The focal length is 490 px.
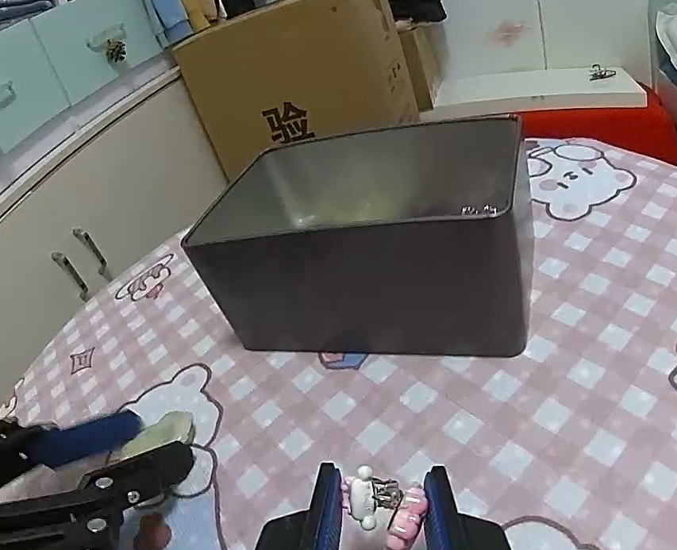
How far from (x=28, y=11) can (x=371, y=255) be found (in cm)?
107.2

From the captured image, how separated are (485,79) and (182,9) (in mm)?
951

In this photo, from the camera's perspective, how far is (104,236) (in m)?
0.865

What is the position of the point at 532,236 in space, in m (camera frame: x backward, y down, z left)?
(-0.229, -0.021, -0.094)

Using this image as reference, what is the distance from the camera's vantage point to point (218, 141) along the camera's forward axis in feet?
3.773

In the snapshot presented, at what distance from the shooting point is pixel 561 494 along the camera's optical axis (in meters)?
0.136

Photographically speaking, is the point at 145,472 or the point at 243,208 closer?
the point at 145,472

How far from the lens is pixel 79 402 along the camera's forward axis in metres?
0.262

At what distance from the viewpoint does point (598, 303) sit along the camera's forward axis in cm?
19.5

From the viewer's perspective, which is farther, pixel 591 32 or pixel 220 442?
pixel 591 32

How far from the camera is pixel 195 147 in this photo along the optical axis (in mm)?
1129

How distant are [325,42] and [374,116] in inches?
7.76

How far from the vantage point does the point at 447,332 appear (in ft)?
0.616

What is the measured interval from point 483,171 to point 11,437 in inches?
10.23

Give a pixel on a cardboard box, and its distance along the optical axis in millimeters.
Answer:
(302,64), 975 millimeters

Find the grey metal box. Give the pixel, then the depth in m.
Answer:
[382,255], 0.173 m

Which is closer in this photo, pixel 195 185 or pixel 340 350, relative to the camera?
pixel 340 350

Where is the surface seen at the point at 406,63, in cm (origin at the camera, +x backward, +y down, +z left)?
(-121.4, -56.8, -16.8)

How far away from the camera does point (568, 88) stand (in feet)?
4.137
